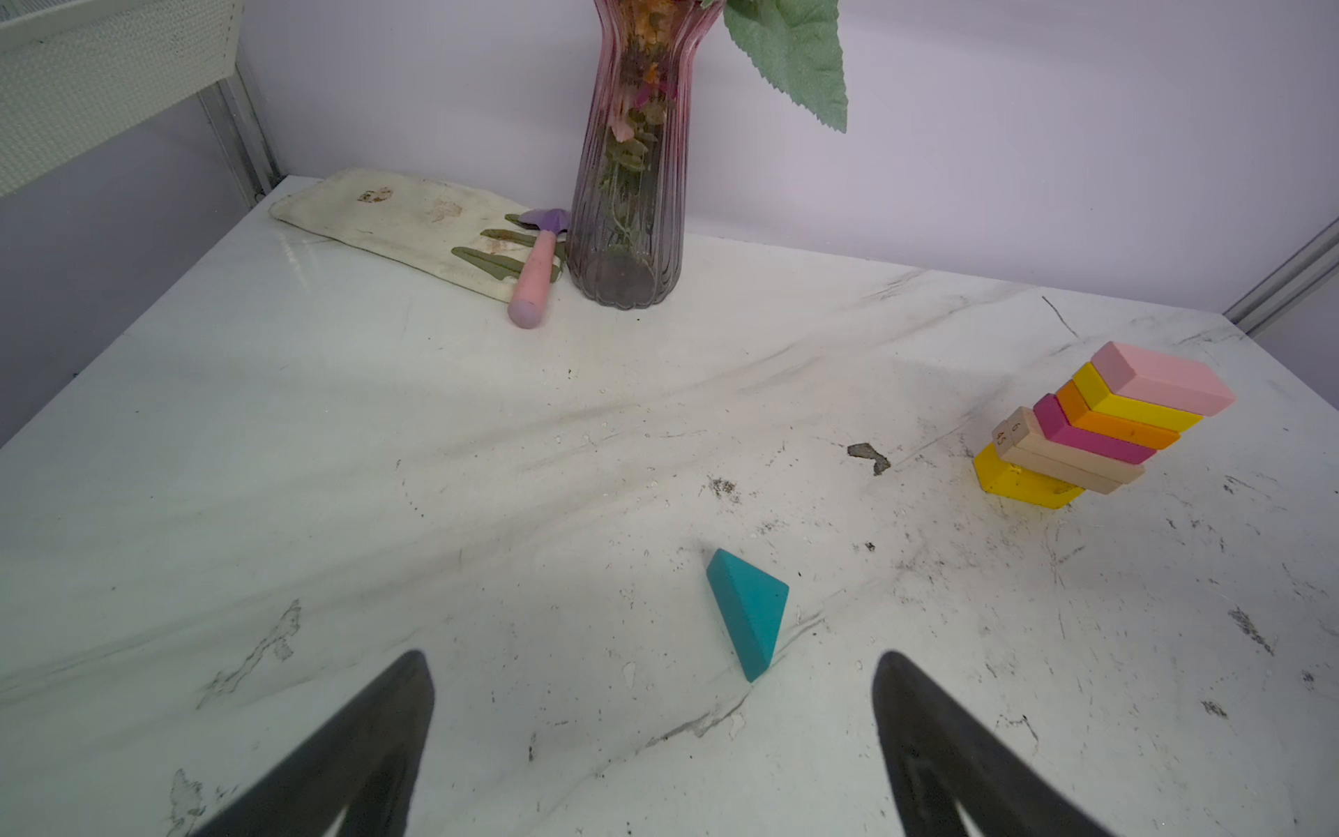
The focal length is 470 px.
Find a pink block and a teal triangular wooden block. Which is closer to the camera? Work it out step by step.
Pink block: pixel (1053, 420), depth ≈ 30.4 cm
Teal triangular wooden block: pixel (750, 594), depth ≈ 23.8 cm
Compare the depths: 23.8 < 30.4
Closer: teal triangular wooden block
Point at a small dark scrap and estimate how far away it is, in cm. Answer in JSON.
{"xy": [862, 451], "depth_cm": 35.3}
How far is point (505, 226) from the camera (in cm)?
45.2
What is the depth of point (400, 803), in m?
0.083
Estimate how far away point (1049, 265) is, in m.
0.575
